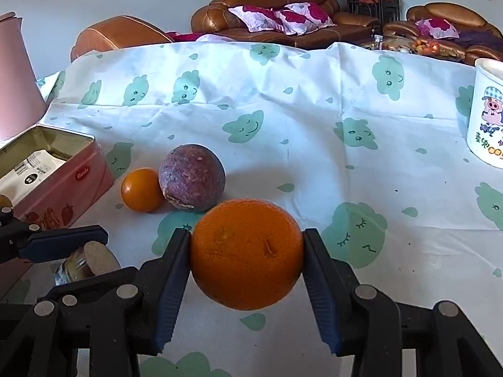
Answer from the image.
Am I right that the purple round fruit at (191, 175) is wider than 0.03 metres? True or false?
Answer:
True
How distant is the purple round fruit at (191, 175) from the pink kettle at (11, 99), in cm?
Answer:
42.8 centimetres
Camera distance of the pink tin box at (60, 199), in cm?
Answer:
20.2 centimetres
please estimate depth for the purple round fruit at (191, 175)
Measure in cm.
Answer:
19.6 centimetres
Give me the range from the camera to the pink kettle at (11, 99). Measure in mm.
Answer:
374 millimetres
